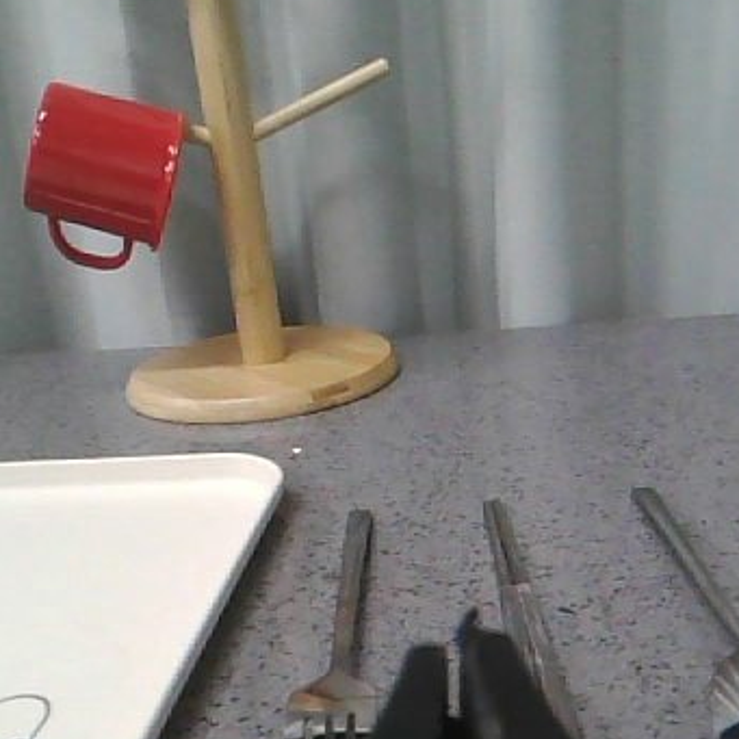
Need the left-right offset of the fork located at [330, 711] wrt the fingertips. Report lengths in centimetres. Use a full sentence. To be in line with the fork located at [330, 711], the fingertips should slide 3.1 centimetres left.
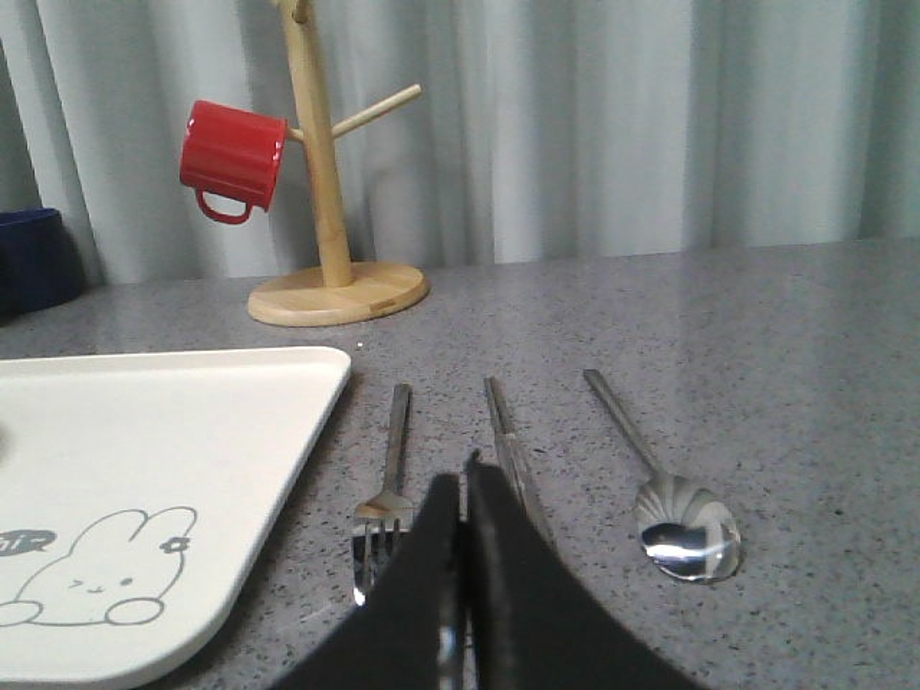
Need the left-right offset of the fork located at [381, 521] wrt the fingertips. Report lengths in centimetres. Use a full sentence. To be in line with the fork located at [381, 521], the fingertips should slide 3.1 centimetres left.
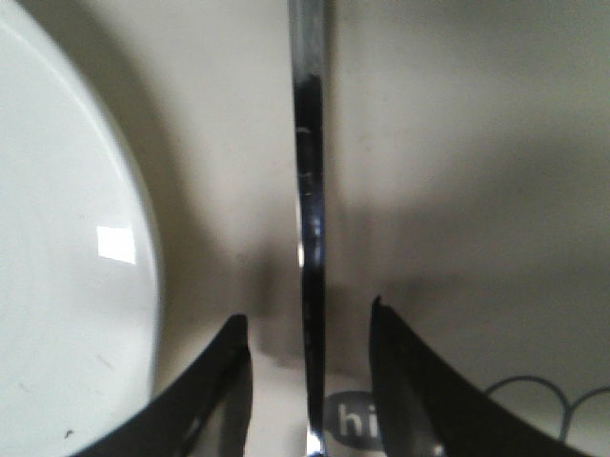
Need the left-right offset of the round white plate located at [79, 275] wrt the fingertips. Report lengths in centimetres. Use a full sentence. To be in line with the round white plate located at [79, 275], the fingertips should slide 6.8 centimetres left.
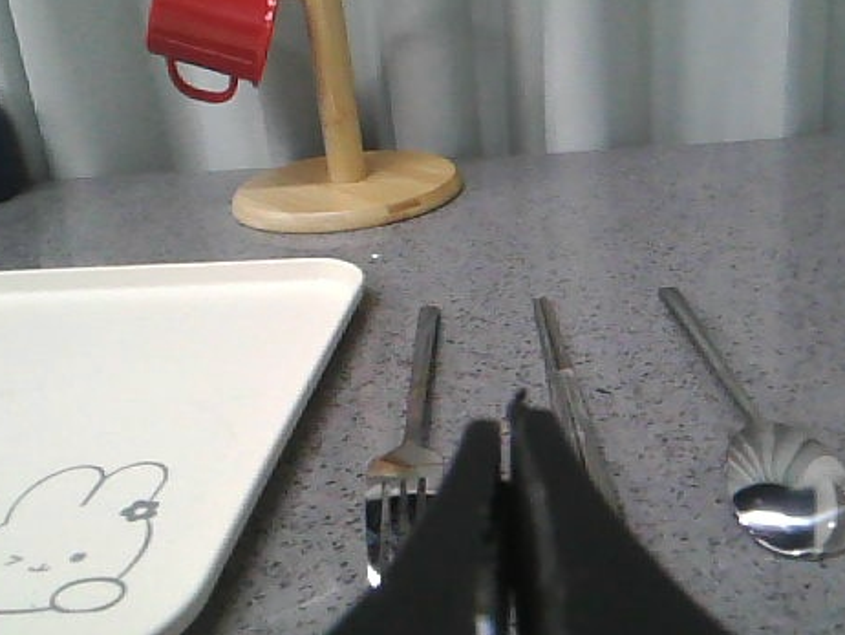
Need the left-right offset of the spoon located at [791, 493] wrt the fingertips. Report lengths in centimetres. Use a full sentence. To be in line with the spoon located at [791, 493], the fingertips should slide 8.5 centimetres right.
